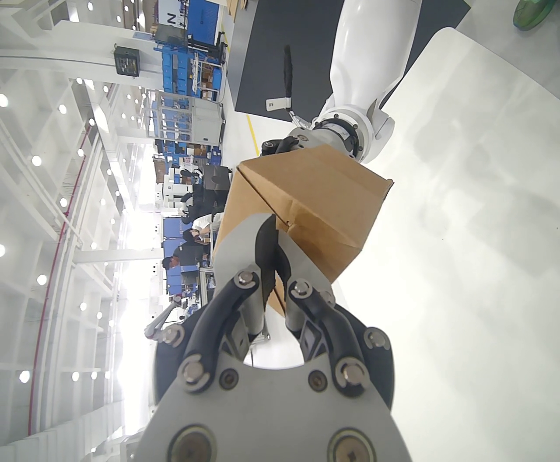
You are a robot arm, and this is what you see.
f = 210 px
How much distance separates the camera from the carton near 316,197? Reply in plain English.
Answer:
Around 0.12 metres.
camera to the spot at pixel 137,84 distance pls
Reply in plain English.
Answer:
5.47 metres.
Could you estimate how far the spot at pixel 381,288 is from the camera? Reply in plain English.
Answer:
It's roughly 0.54 metres from the lens.
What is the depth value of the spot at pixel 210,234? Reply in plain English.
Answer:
It's about 3.26 metres away.
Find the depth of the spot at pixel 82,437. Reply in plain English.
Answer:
It's roughly 3.99 metres from the lens.
